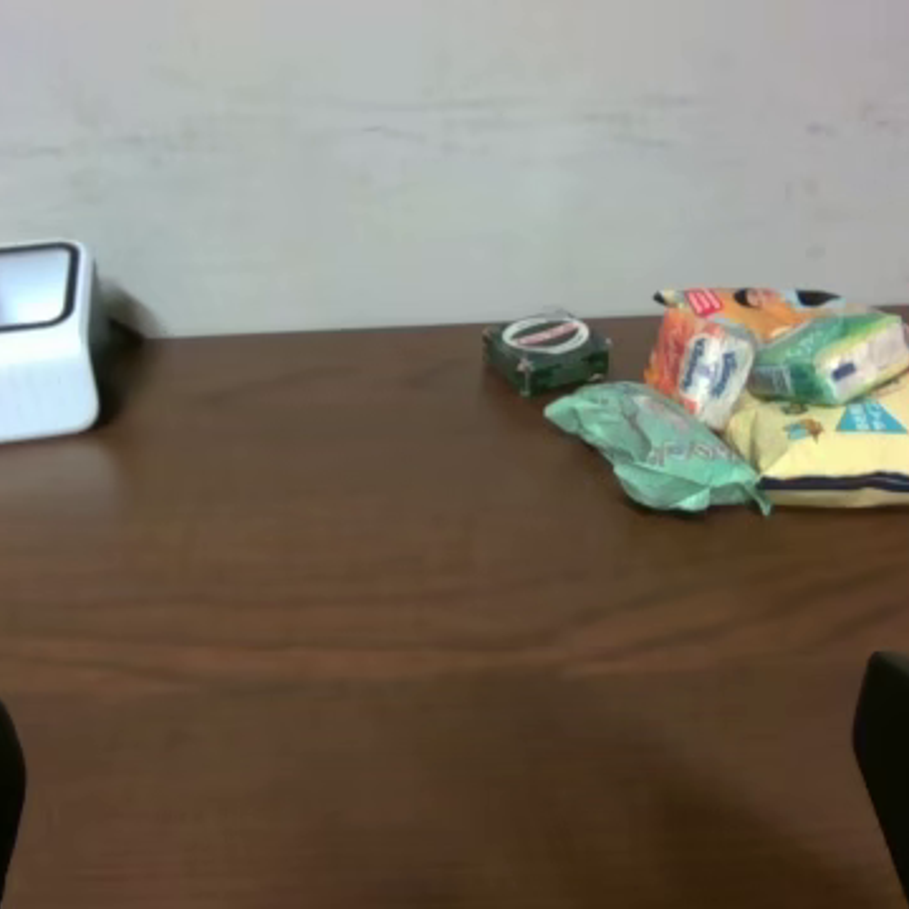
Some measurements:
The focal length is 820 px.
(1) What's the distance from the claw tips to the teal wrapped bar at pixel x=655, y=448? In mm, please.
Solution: The straight-line distance between the gripper tips and the teal wrapped bar at pixel x=655, y=448 is 328mm.
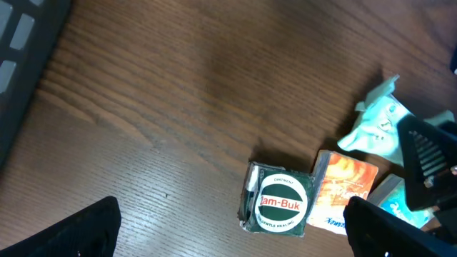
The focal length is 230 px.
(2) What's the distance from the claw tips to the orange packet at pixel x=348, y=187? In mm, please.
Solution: The straight-line distance between the gripper tips and the orange packet at pixel x=348, y=187 is 171mm.
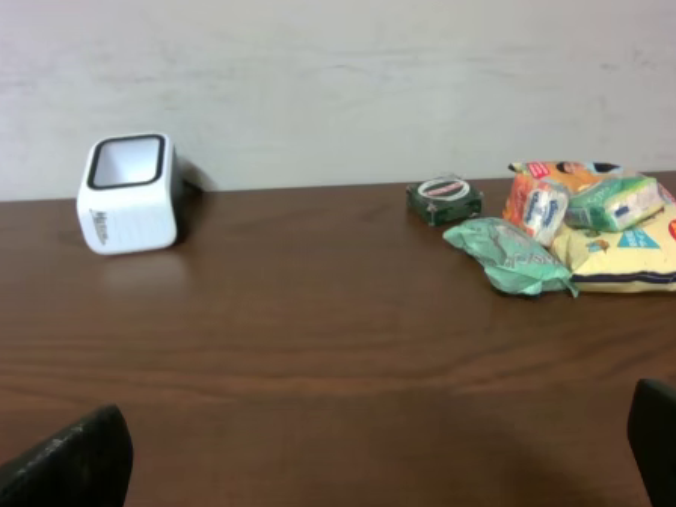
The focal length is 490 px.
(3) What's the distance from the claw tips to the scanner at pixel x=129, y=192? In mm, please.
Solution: The straight-line distance between the gripper tips and the scanner at pixel x=129, y=192 is 434mm.
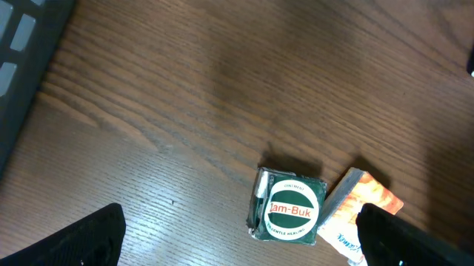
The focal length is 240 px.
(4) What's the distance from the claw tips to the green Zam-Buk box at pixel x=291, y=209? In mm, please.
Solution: The straight-line distance between the gripper tips and the green Zam-Buk box at pixel x=291, y=209 is 133mm.
